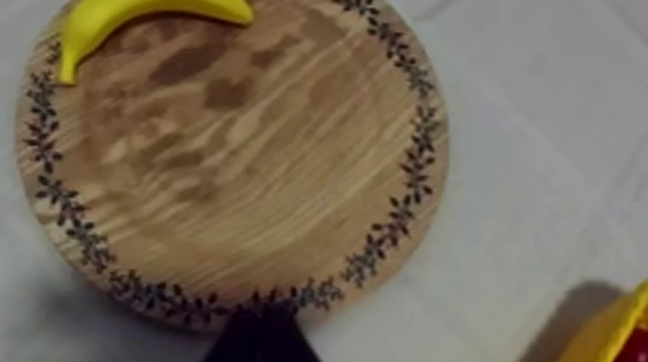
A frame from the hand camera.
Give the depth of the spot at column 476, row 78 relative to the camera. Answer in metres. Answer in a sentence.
The spot at column 476, row 78 appears at a camera distance of 0.481m.
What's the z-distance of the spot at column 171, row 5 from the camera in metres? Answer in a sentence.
The z-distance from the camera to the spot at column 171, row 5 is 0.410m.
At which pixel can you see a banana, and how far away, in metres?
column 152, row 2, 0.401m
